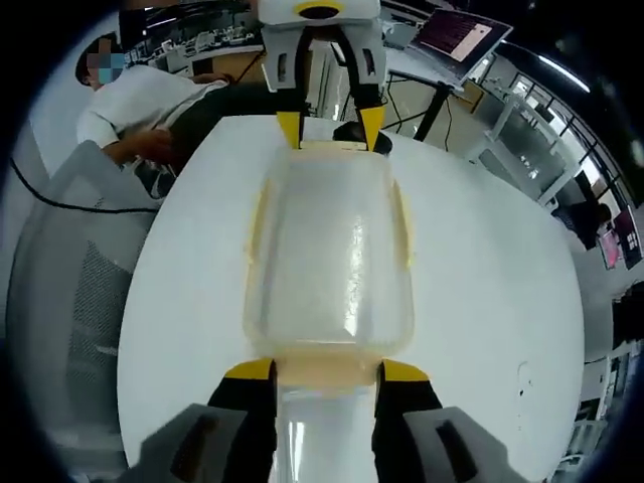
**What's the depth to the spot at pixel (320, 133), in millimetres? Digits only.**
332

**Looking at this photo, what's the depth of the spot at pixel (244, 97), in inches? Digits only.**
24

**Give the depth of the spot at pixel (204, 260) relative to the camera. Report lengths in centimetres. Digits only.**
21

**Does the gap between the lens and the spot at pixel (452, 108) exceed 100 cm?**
yep

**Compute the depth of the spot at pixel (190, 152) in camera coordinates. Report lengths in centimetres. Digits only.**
49

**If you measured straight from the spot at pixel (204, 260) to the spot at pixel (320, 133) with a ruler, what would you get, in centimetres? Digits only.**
29

